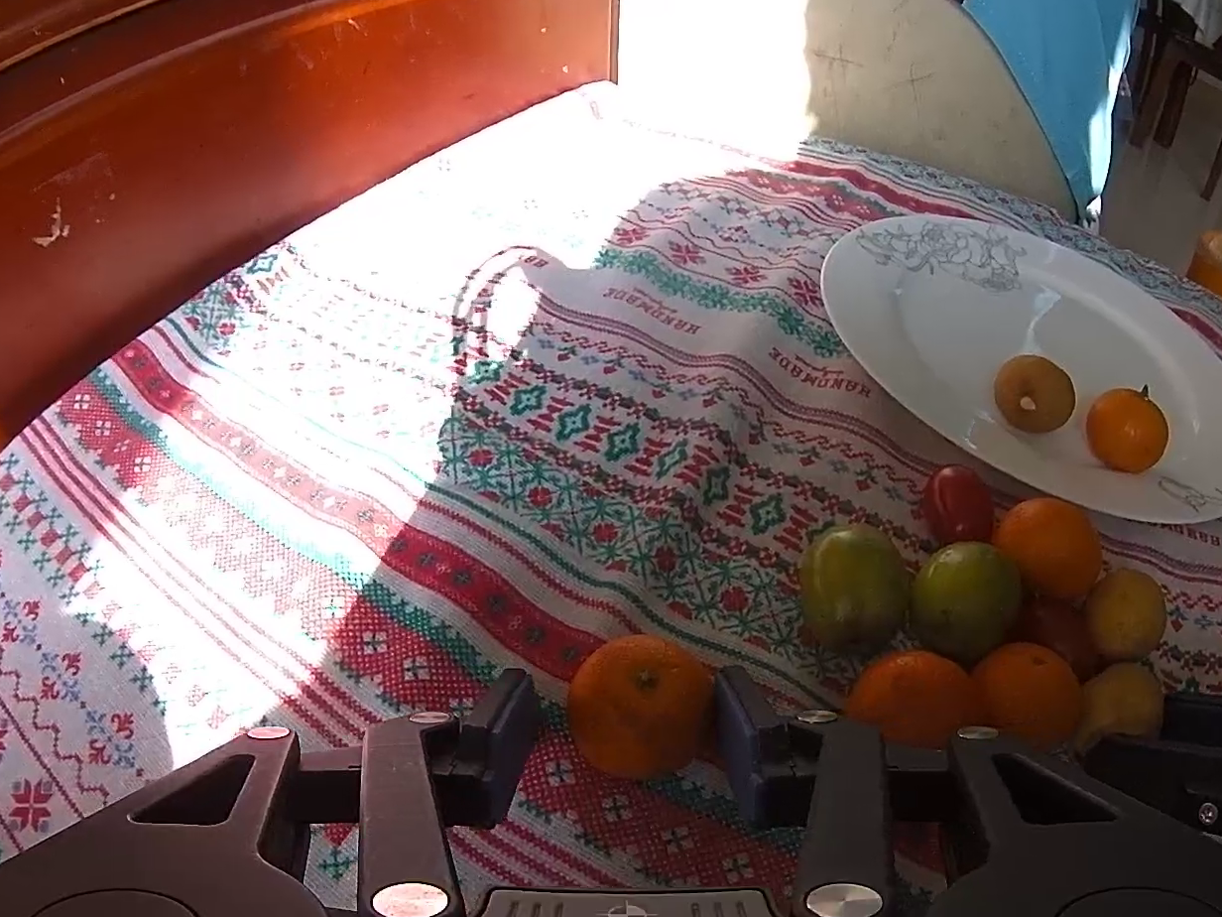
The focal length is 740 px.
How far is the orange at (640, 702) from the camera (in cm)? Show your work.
Real span ≈ 3.0 cm
Edges: (640, 635), (640, 778)
Span in the image = 778 - 635 = 143 px
Distance = focal length * real span / span in the image = 740 * 3.0 / 143 = 15.5 cm
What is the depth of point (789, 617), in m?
0.186
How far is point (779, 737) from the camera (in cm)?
10.5
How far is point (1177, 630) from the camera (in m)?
0.181
